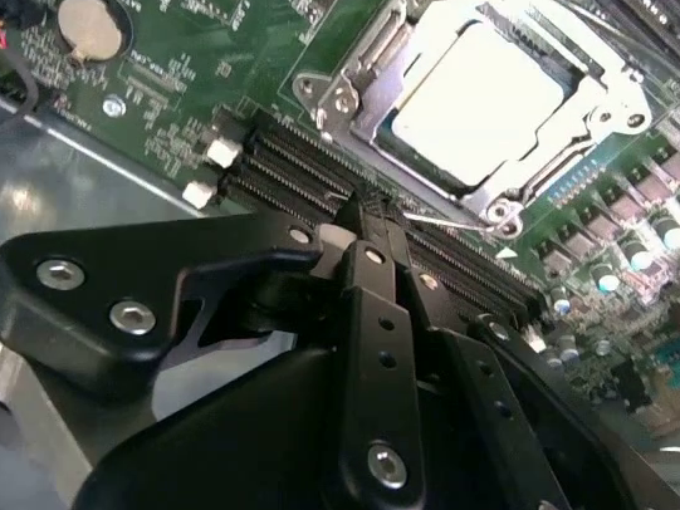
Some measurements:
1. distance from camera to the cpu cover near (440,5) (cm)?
roughly 14.0 centimeters
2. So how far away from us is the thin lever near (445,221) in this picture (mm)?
roughly 194 millimeters
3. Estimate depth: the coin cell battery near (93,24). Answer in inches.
roughly 6.0 inches
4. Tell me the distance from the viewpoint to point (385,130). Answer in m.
roughly 0.167 meters
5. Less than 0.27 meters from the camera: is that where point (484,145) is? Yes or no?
yes
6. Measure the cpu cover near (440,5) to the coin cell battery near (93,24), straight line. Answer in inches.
roughly 4.2 inches
